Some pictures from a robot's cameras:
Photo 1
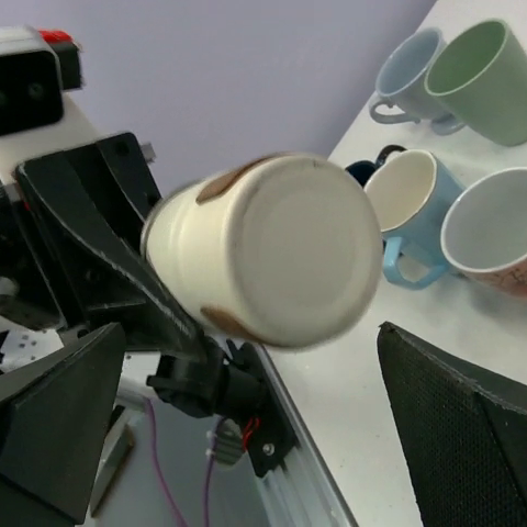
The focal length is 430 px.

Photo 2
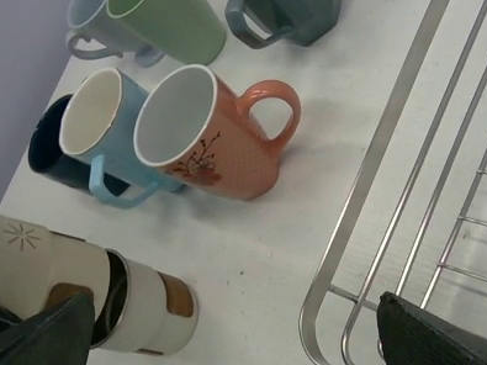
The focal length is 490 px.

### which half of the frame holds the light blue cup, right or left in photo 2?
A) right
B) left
B

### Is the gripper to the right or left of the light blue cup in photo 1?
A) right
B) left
B

